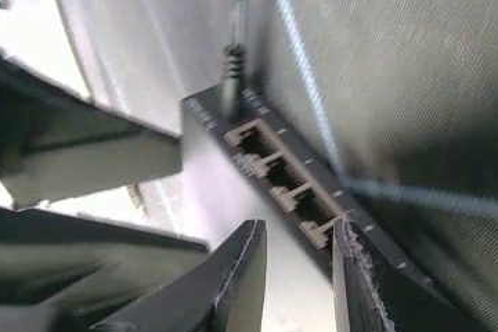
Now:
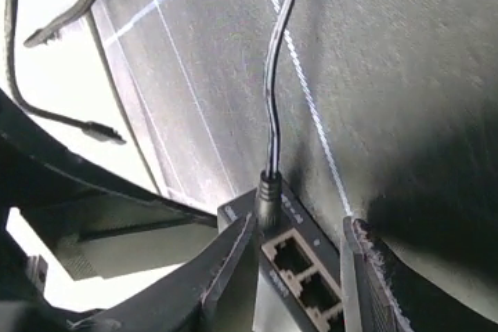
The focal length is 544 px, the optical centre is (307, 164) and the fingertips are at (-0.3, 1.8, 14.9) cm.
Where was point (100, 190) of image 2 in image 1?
[42, 98]
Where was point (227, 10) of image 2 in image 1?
out of view
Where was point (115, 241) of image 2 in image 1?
[61, 156]
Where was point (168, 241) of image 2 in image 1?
[120, 158]
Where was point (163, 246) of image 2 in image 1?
[115, 164]
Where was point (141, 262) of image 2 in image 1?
[91, 182]
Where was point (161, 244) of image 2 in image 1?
[112, 161]
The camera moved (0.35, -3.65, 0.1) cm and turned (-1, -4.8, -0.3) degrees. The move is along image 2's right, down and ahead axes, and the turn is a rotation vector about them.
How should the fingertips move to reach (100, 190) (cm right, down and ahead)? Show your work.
Same point in image 1: (42, 98)
Lens distortion: small
Corrected for the turn = (42, 98) rotated by (1, 4.8, 0.3) degrees = (96, 90)
Shift in y = 90 − 190 = -100 px
Pixels from centre = 90 − 164 = -74 px
Depth = (focal length × move down − pixels from centre × move ahead) ÷ shift = (544 × (-3.65) − (-74) × 0.1) ÷ (-100) = (-1985.6 − (-7.4)) ÷ (-100) = -1978.2 ÷ (-100) = 19.8 cm
Right of the camera = (x − centre x) × depth ÷ focal length = (100 − 307) × 19.8 ÷ 544 = -7.5 cm
Down from the camera = (y − centre y) × depth ÷ focal length = (190 − 164) × 19.8 ÷ 544 = 0.9 cm
From the fingertips = (right, down, depth) − fingertips = (-7.5, 0.9, 19.8) − (-0.3, 1.8, 14.9) = (-7.2, -0.9, 4.9) cm
Between the fingers? no
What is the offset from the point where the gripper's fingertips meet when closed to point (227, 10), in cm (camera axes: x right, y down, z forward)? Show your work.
Same point in image 1: out of view, so can't triangulate
Depth ≈ 16.9 cm
Right of the camera = (x − centre x) × depth ÷ focal length = (227 − 307) × 16.9 ÷ 544 = -2.5 cm
Down from the camera = (y − centre y) × depth ÷ focal length = (10 − 164) × 16.9 ÷ 544 = -4.8 cm
From the fingertips = (right, down, depth) − fingertips = (-2.5, -4.8, 16.9) − (-0.3, 1.8, 14.9) = (-2.2, -6.6, 2.0) cm
Between the fingers? no
